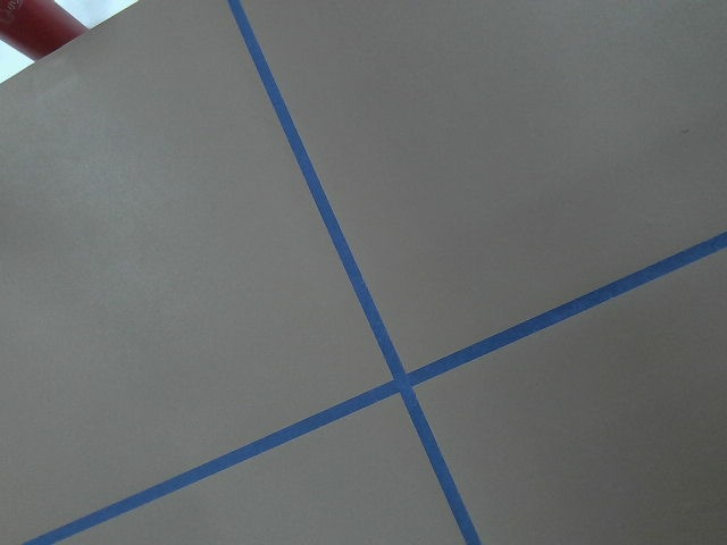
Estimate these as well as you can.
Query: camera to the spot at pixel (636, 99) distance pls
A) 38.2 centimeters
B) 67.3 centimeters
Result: A)
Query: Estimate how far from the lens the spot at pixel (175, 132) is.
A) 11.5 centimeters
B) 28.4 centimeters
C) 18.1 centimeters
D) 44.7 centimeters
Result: D)
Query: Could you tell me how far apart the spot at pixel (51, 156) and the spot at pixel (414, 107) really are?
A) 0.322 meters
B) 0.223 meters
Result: A)
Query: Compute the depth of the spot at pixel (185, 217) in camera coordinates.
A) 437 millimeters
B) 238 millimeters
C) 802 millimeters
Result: A)
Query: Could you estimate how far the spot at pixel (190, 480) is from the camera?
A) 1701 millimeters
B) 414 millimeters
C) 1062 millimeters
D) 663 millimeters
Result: B)
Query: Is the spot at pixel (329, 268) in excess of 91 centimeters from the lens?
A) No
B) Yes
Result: A)
